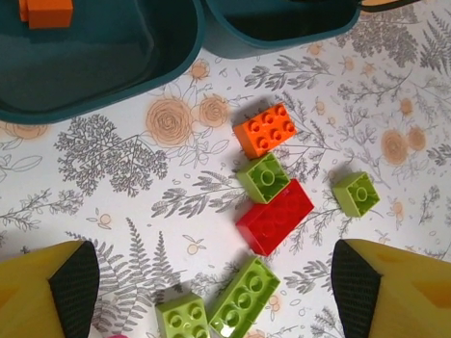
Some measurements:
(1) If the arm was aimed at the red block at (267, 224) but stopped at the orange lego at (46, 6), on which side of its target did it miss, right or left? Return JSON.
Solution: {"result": "left"}
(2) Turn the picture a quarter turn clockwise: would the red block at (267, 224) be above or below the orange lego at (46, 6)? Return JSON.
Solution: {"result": "below"}
